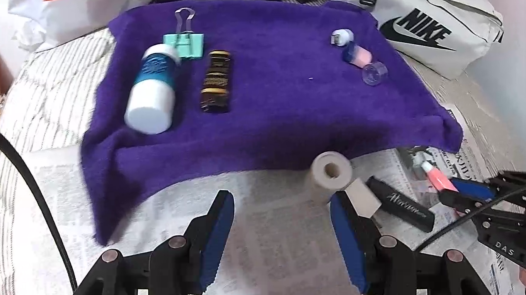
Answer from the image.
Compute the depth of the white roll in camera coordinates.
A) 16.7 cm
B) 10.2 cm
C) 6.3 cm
A)
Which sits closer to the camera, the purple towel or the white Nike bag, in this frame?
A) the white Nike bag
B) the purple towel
B)
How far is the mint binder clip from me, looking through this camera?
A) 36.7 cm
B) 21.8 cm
B)
